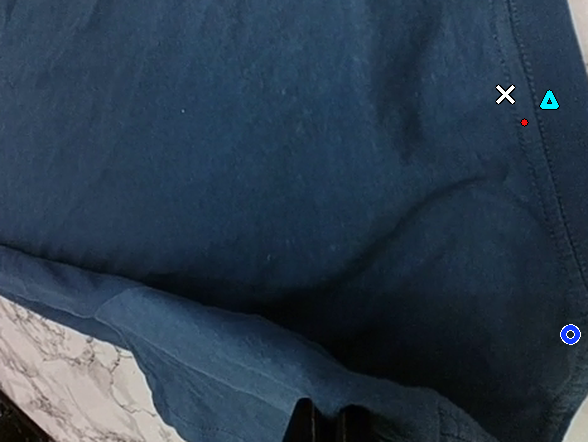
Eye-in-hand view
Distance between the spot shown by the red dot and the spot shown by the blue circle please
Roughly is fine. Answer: ~3 inches
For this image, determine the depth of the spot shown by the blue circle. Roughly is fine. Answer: Maybe 5 inches.
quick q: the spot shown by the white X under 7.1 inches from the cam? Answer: yes
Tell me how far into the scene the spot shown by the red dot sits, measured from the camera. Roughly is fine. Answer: Close to 5 inches.
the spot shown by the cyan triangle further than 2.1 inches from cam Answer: yes
